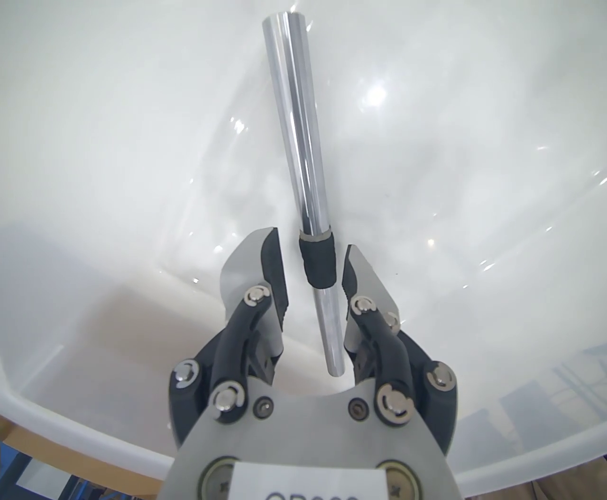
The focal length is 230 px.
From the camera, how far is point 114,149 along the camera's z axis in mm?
109

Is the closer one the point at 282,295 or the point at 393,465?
the point at 393,465

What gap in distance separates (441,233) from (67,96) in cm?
20.3

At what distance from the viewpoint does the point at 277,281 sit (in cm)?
10.6

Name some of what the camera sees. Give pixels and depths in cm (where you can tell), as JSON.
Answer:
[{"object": "clear plastic bin", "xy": [71, 427]}, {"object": "chrome rod", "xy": [297, 119], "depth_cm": 9.0}]

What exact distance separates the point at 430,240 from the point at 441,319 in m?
0.07

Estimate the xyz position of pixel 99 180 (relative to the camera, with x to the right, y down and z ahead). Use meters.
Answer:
(-0.110, -0.040, 0.119)

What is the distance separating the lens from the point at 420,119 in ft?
0.32

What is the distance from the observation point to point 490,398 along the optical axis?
8.91 inches

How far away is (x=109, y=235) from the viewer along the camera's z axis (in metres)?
0.14

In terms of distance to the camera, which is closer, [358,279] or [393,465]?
[393,465]

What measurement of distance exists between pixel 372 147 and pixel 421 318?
0.424ft

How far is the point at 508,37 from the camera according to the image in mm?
77

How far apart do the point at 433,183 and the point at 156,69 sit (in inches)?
5.37

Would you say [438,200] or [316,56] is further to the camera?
[438,200]

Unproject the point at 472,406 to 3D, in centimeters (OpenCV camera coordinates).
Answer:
(19.3, 17.1, 23.7)

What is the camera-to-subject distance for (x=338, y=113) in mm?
98

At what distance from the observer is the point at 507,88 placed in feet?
0.29
